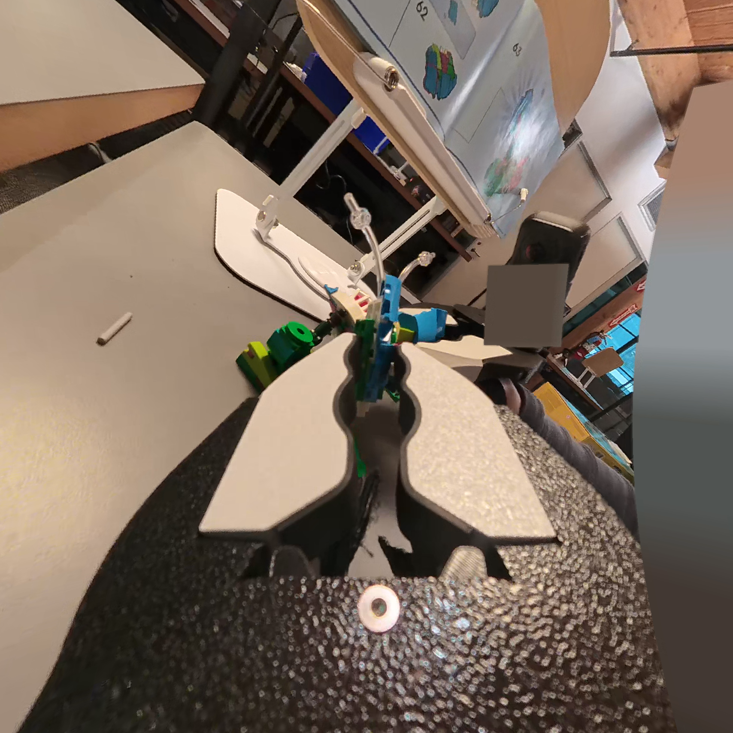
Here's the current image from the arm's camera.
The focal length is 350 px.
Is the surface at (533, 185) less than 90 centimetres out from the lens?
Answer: yes
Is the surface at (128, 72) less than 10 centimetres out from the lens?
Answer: no
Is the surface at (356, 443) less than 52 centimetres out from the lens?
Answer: yes
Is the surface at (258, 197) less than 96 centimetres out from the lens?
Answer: yes
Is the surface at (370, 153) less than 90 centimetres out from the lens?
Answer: no
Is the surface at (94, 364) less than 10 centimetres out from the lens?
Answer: no
